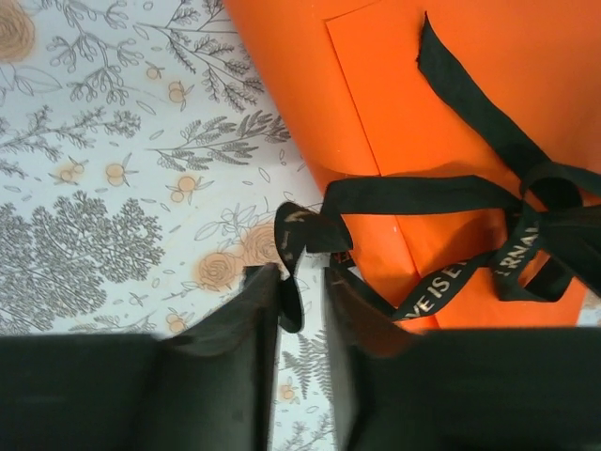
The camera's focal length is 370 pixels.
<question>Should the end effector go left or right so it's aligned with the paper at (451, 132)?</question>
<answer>To line up with the paper at (451, 132), the gripper must shift right.</answer>
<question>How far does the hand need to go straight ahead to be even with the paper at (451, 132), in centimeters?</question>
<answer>The axial distance from the jaws to the paper at (451, 132) is 12.5 cm.</answer>
